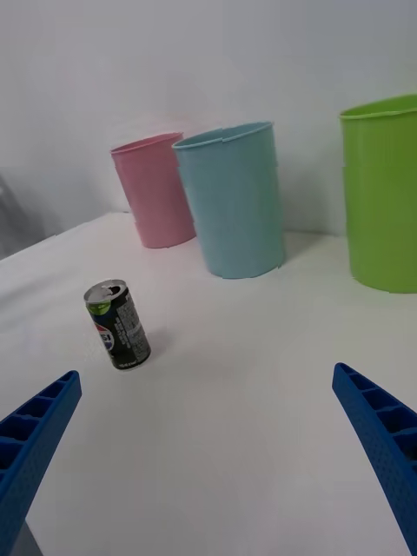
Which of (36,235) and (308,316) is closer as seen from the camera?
(308,316)

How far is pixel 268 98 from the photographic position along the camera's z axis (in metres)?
0.618

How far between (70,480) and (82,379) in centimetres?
14.1

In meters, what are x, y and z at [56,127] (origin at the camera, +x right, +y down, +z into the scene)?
(-0.524, -0.544, 1.198)

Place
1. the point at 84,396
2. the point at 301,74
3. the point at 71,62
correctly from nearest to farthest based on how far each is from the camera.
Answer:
the point at 84,396, the point at 301,74, the point at 71,62

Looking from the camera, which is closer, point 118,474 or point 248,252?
point 118,474

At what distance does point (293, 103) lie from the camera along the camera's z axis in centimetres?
59.2

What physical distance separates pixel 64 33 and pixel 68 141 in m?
0.340

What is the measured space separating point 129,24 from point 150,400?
81.0cm

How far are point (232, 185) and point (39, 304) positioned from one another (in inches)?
17.19

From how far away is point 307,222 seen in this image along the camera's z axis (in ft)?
2.258

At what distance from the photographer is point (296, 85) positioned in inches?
22.53

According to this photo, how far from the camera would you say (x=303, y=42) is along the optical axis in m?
0.533

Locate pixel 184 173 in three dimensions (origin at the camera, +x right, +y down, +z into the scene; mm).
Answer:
(-32, -168, 533)

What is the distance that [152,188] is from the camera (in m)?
0.723

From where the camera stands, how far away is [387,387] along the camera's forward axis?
32.3cm

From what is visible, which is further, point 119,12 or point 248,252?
point 119,12

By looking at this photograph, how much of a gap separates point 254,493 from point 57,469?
7.39 inches

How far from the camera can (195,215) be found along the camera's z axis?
0.563m

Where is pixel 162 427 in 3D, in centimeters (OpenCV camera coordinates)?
(-4.2, 14.6, 33.8)

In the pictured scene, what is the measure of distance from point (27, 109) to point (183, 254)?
1.037 meters

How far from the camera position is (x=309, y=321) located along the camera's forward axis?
0.439m

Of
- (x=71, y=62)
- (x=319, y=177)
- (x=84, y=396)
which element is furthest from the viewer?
(x=71, y=62)
